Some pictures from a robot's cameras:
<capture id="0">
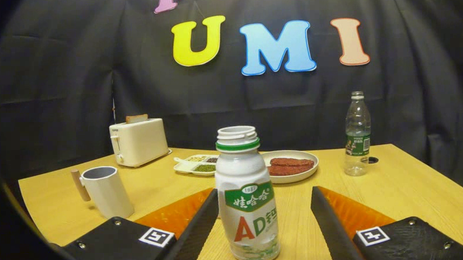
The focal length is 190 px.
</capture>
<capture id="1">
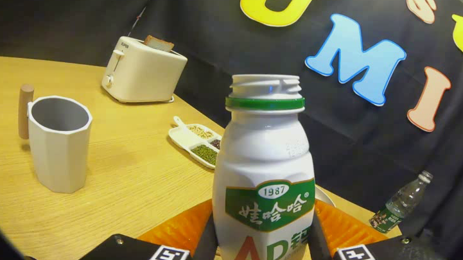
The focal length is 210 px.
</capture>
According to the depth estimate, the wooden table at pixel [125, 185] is 0.257 m from the camera.
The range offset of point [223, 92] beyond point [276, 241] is 0.665 m.
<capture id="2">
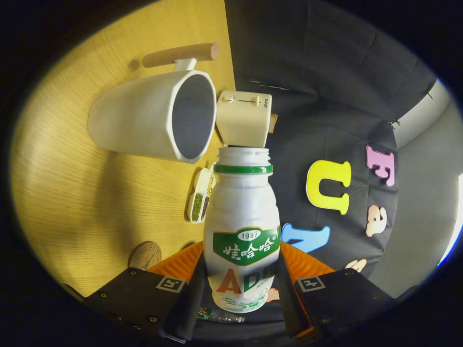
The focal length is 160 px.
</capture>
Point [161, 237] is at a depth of 0.259 m.
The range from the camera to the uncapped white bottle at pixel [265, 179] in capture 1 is 0.087 m.
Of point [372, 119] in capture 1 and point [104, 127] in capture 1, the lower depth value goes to point [104, 127] in capture 1.
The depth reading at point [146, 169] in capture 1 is 0.310 m.
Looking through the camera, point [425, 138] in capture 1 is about 0.531 m away.
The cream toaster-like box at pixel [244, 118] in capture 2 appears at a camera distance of 0.406 m.
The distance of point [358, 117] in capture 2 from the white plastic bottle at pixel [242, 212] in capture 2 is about 1.090 m.
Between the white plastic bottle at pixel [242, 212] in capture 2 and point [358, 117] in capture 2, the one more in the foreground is the white plastic bottle at pixel [242, 212] in capture 2.
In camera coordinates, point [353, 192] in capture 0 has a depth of 0.295 m.
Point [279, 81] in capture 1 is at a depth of 0.087 m.
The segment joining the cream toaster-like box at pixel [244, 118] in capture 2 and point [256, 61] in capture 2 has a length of 0.455 m.
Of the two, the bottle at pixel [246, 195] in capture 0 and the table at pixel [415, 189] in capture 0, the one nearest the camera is the bottle.
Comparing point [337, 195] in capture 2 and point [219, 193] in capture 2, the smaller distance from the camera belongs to point [219, 193] in capture 2.
